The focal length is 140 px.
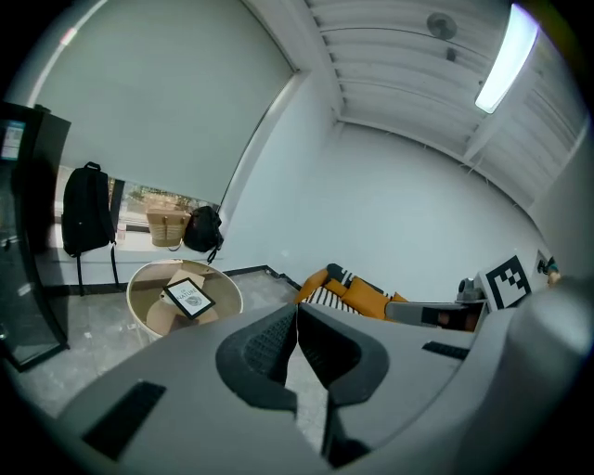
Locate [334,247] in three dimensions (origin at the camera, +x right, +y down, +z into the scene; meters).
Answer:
(0.542, 0.141, 1.948)

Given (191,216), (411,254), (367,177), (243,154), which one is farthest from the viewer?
(367,177)

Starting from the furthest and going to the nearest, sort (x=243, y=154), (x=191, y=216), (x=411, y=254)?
(x=411, y=254), (x=243, y=154), (x=191, y=216)

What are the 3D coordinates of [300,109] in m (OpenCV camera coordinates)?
(0.049, -1.490, 1.318)

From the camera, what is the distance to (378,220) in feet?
5.688

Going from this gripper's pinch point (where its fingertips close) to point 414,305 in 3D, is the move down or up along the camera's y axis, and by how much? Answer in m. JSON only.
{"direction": "down", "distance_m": 0.031}

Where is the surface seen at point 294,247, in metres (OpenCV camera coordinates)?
(-0.022, 0.156, 2.196)

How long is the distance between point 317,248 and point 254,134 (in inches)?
65.41

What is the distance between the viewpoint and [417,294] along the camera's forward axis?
4.766ft

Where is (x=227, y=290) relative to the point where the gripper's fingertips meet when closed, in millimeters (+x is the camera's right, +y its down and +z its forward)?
(-454, 298, 730)

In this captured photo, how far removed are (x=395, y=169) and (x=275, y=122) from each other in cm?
169.8

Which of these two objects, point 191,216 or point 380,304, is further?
point 380,304

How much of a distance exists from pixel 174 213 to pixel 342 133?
255.7cm

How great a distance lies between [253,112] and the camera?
1.156 meters

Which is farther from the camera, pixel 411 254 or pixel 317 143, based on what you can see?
pixel 317 143

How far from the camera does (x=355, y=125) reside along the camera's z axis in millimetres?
1891

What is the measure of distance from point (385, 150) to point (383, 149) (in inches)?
1.22

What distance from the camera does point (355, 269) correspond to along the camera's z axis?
5.980 feet

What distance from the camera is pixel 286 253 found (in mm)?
2244

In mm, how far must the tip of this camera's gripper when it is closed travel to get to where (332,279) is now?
1818

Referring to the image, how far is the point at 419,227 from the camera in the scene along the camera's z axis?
59.12 inches

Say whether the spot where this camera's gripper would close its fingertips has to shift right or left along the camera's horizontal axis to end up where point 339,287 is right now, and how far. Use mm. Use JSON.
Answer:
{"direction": "right", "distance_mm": 538}

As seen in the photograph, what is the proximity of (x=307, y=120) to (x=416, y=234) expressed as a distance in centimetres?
203.5

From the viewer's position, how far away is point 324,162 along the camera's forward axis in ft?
6.805

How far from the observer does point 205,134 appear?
933 millimetres

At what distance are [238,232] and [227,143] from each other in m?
0.925
